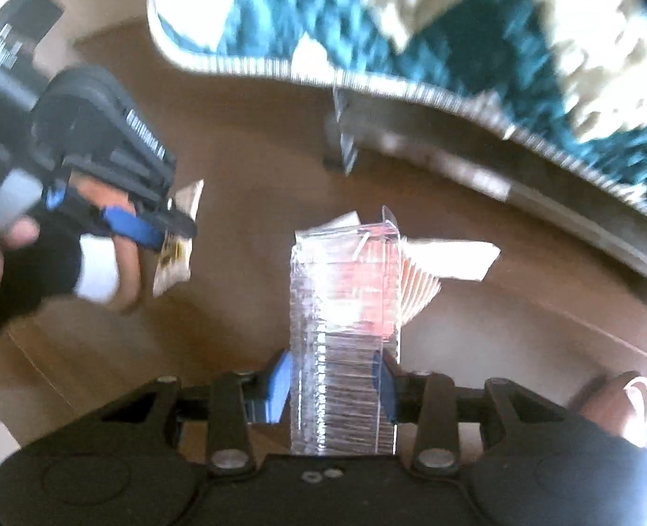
Operator: Relative to the camera, is the point at [436, 383] nearer than the point at [349, 166]? Answer yes or no.
Robot: Yes.
Operator: Relative to the camera, is the point at [338, 251] nearer than the point at [402, 195]? Answer yes or no.
Robot: Yes.
Operator: Relative to the camera, is the point at [310, 128] nearer than the point at [207, 60]? Answer yes or no.
Robot: No.
Operator: Looking at this photo, what's the depth of the point at [458, 195] (centimeters)? Just the number.
Robot: 41.5
Operator: If you stretched a string from the point at [436, 383] straight to the point at [402, 195], how long would it be (centimeters)? Just the number.
Robot: 36.1
